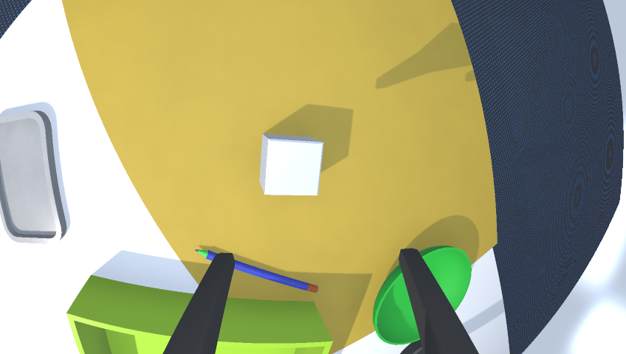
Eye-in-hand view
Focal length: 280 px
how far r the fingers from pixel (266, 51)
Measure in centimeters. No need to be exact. About 18 cm
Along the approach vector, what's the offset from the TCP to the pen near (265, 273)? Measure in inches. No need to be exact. About 4 in
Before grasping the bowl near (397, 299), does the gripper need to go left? No
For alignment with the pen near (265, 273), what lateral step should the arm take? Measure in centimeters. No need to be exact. Left: 5 cm
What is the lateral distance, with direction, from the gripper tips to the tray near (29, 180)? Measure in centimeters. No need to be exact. Left: 27 cm
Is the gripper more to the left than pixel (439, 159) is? Yes
